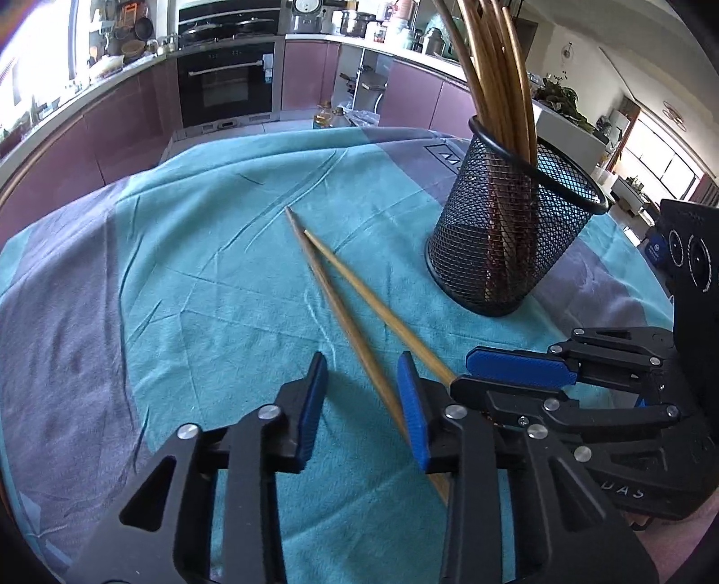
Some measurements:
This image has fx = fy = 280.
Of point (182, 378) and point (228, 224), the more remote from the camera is point (228, 224).
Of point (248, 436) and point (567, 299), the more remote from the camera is point (567, 299).
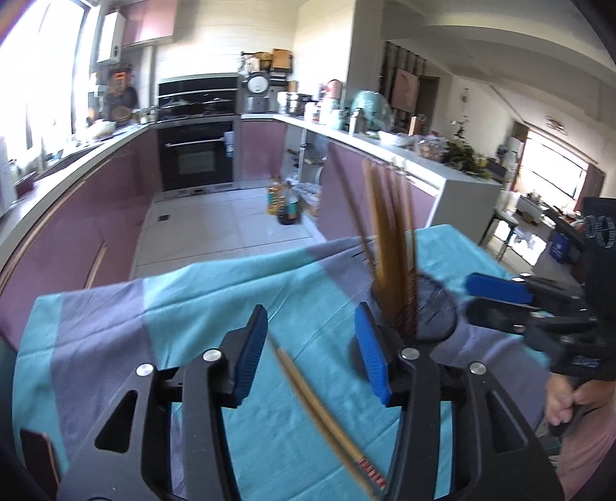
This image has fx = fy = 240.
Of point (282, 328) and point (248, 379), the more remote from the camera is point (282, 328).
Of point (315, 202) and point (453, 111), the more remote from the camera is point (453, 111).
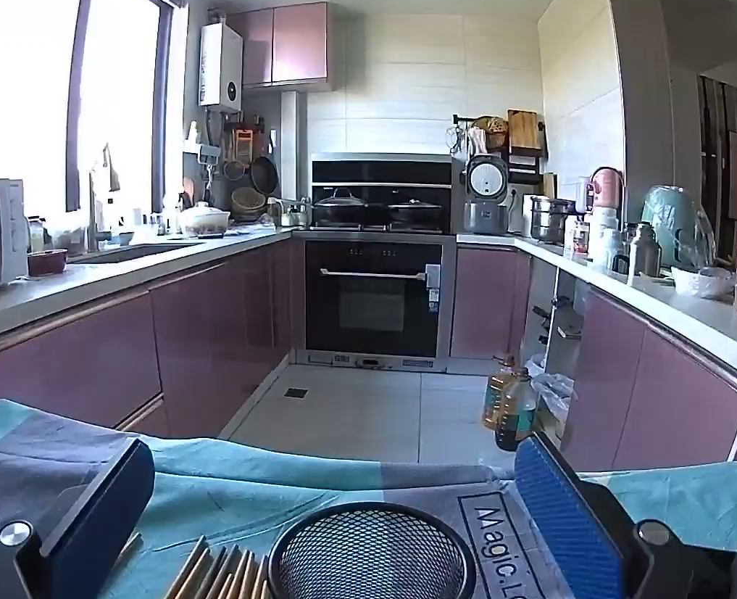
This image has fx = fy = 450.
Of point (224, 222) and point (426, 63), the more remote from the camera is point (426, 63).
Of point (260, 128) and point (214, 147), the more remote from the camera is point (260, 128).
